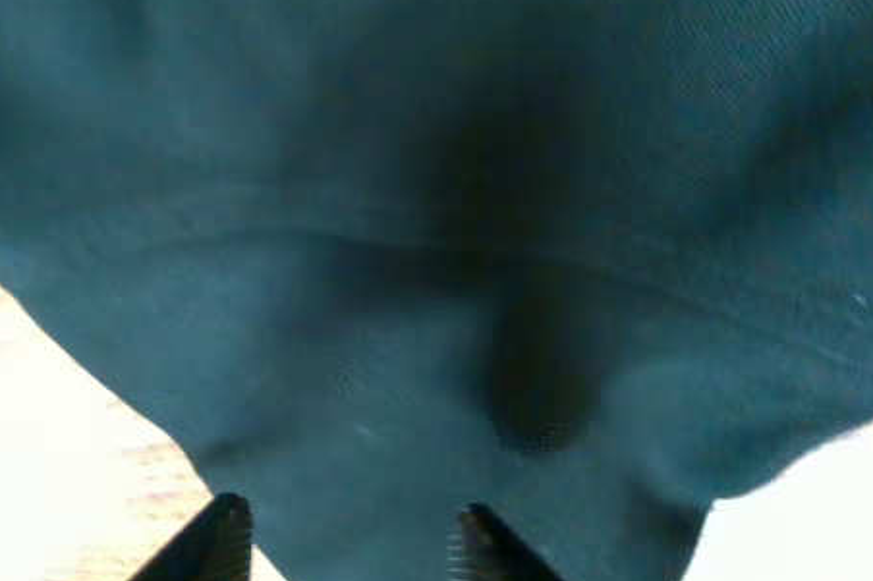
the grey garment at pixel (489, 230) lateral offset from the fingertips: 27 millimeters right.
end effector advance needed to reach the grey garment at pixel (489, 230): 48 millimeters.
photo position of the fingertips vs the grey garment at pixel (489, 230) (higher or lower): Lower.
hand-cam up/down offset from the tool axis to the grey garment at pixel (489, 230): 31 millimeters up.
